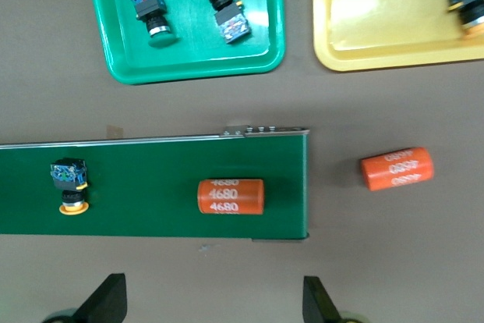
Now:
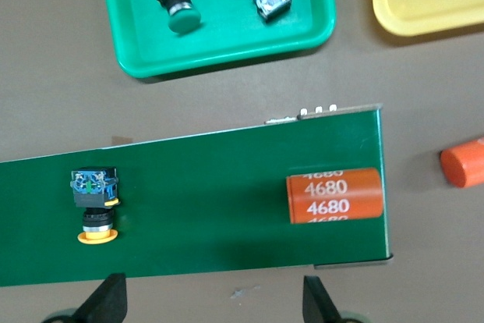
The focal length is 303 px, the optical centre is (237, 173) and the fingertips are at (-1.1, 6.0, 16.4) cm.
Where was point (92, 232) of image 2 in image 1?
[69, 206]
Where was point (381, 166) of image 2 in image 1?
[303, 175]
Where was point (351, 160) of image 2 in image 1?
[280, 169]
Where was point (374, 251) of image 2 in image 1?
[294, 232]
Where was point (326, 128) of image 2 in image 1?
[264, 144]
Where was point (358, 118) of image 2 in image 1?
[289, 140]
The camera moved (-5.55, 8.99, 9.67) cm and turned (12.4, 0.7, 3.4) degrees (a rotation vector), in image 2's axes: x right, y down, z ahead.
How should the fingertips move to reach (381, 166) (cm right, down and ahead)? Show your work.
Same point in image 1: (303, 175)
Lens distortion: small
Without the rotation = (303, 175) rotated by (-12.4, -0.7, -3.4) degrees = (303, 238)
Disparity in x = 303 − 381 = -78 px
Pixels from centre = 303 − 237 = 66 px
Depth = (focal length × move right − pixels from centre × move ahead) / disparity = (303 × (-5.55) − 66 × 9.67) / (-78) = (-1681.65 − 638.22) / (-78) = -2319.87 / (-78) = 29.7 cm
Right of the camera = (x − centre x) × depth / focal length = (381 − 237) × 29.7 / 303 = 14.1 cm
Down from the camera = (y − centre y) × depth / focal length = (166 − 173) × 29.7 / 303 = -0.7 cm
Offset = (right, down, depth) − fingertips = (14.1, -0.7, 29.7) − (-1.1, 6.0, 16.4) = (15.2, -6.7, 13.3) cm
Would closing now pinch that exact spot? no
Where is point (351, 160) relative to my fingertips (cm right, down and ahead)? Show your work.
Same point in image 1: (280, 169)
Lens distortion: small
Without the rotation = (280, 169) rotated by (-12.4, -0.7, -3.4) degrees = (279, 233)
Disparity in y = 233 − 160 = 73 px
Pixels from centre = 233 − 173 = 60 px
Depth = (focal length × move down − pixels from centre × move ahead) / disparity = (303 × 8.99 − 60 × 9.67) / 73 = (2723.97 − 580.2) / 73 = 2143.77 / 73 = 29.4 cm
Right of the camera = (x − centre x) × depth / focal length = (351 − 237) × 29.4 / 303 = 11.1 cm
Down from the camera = (y − centre y) × depth / focal length = (160 − 173) × 29.4 / 303 = -1.3 cm
Offset = (right, down, depth) − fingertips = (11.1, -1.3, 29.4) − (-1.1, 6.0, 16.4) = (12.2, -7.3, 13.0) cm
Would closing now pinch that exact spot? no
